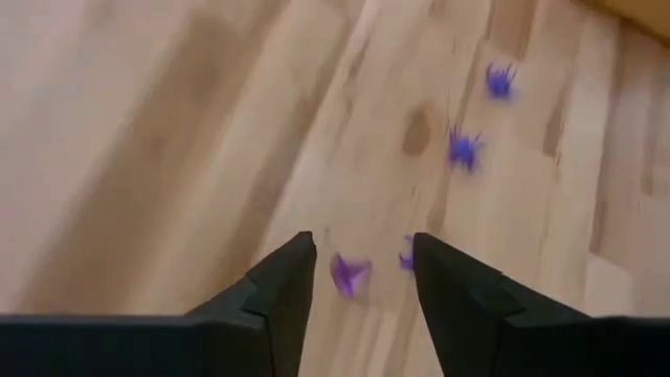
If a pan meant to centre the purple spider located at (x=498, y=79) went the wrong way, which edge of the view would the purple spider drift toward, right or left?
Right.
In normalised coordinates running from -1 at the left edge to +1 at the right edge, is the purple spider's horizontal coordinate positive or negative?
Positive.
